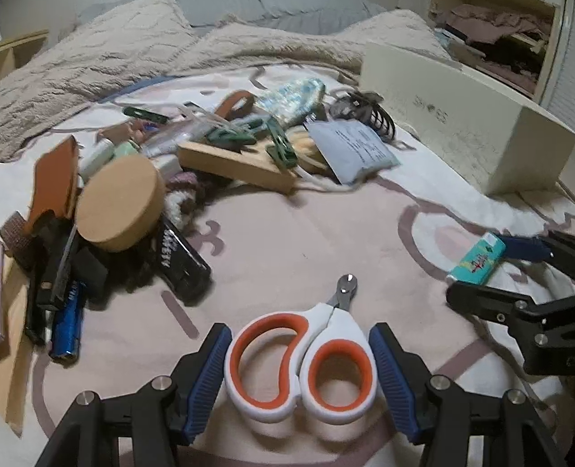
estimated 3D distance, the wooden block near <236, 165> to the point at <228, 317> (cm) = 11.9
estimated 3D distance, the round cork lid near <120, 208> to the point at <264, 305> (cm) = 10.5
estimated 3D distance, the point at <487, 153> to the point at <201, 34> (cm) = 81.9
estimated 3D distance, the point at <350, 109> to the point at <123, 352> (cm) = 32.7
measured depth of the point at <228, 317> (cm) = 14.2
